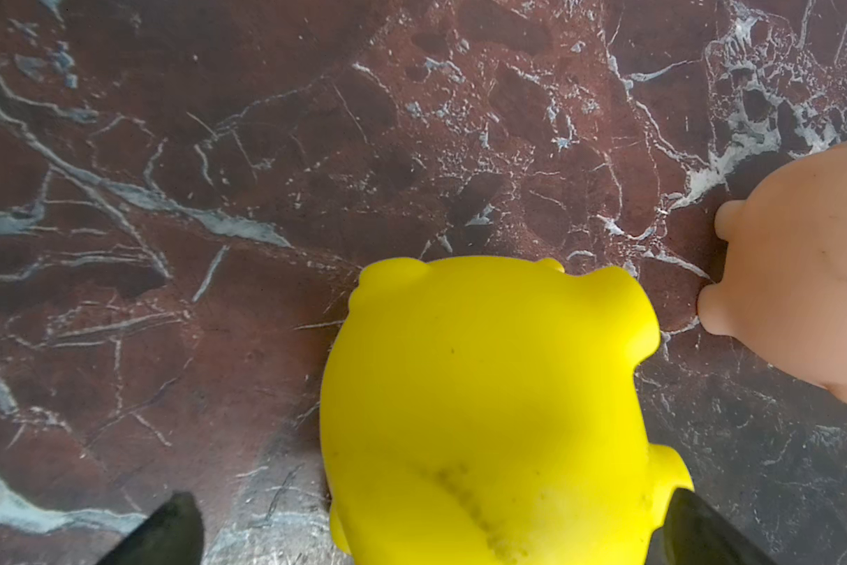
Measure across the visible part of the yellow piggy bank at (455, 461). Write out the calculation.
Real span ≈ 10.7 cm
Endpoints: (324, 465), (678, 456)
Apparent span = √((678 - 324)² + (465 - 456)²) = 354 px
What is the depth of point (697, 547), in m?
0.083
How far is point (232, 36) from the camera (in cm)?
18.1
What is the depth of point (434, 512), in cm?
11.6
